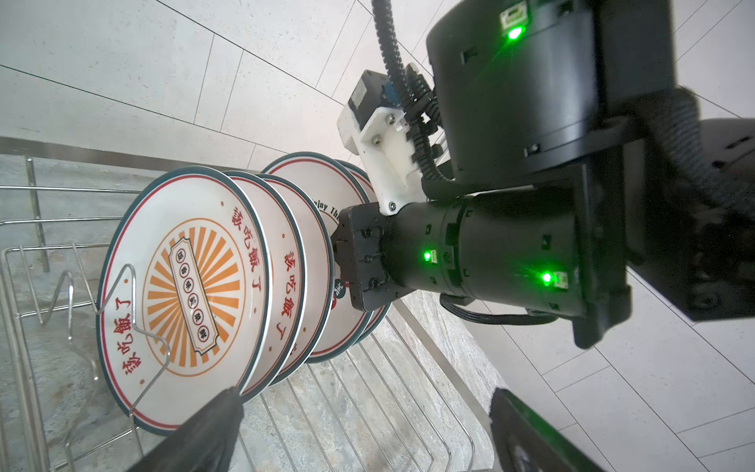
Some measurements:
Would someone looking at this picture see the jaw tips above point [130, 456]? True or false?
True
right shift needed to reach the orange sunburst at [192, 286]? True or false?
False
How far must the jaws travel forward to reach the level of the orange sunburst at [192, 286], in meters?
0.11 m
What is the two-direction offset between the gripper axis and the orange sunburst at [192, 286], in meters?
0.13 m to the left, 0.03 m down
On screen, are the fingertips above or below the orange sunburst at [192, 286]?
Below
